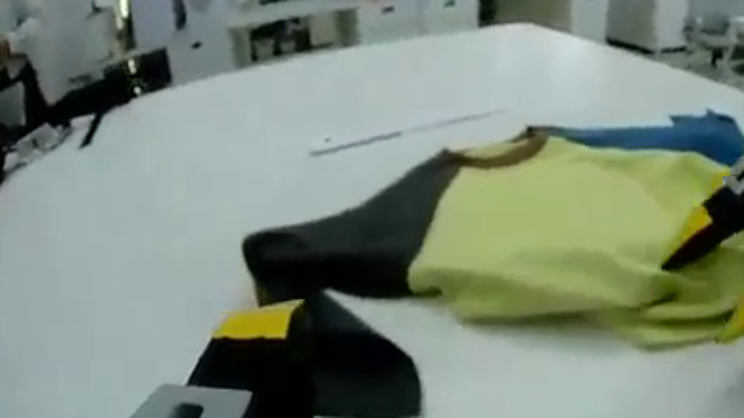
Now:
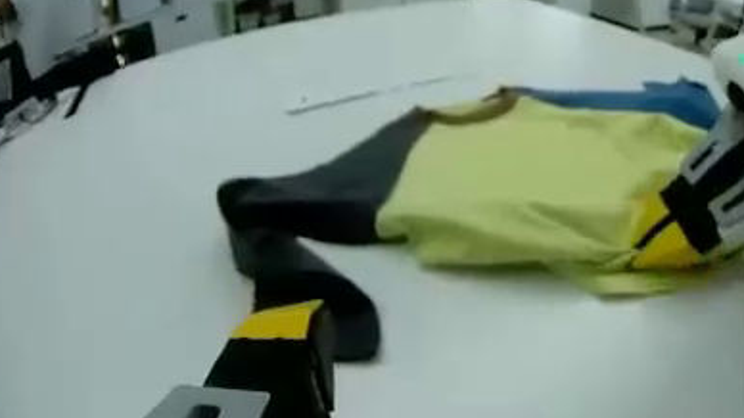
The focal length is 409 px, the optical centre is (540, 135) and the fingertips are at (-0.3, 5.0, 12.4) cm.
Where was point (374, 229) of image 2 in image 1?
[407, 282]
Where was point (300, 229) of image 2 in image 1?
[330, 283]
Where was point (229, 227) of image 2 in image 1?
[255, 280]
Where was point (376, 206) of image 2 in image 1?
[408, 258]
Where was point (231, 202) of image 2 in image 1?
[257, 256]
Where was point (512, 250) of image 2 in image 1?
[551, 300]
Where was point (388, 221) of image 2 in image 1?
[421, 274]
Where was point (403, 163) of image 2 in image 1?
[434, 211]
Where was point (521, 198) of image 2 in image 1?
[556, 245]
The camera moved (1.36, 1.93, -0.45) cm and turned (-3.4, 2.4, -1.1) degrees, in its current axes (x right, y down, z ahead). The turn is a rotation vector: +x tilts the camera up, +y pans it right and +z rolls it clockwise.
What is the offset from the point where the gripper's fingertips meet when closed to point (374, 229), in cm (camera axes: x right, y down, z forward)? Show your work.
Match in image 1: (407, 282)
Lens distortion: too large to triangulate
Estimated depth ≈ 27.7 cm
Right of the camera ≈ -12.2 cm
Down from the camera ≈ 6.9 cm
From the fingertips = (right, down, depth) - fingertips = (-12.2, 6.9, 27.7) - (-0.3, 5.0, 12.4) = (-11.9, 1.9, 15.3) cm
Would the fingertips close on that exact spot? no
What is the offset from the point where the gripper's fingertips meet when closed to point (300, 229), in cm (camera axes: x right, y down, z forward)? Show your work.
Match in image 1: (330, 283)
Lens distortion: too large to triangulate
Estimated depth ≈ 26.0 cm
Right of the camera ≈ -17.9 cm
Down from the camera ≈ 7.0 cm
From the fingertips = (right, down, depth) - fingertips = (-17.9, 7.0, 26.0) - (-0.3, 5.0, 12.4) = (-17.6, 2.0, 13.6) cm
Would the fingertips close on that exact spot? no
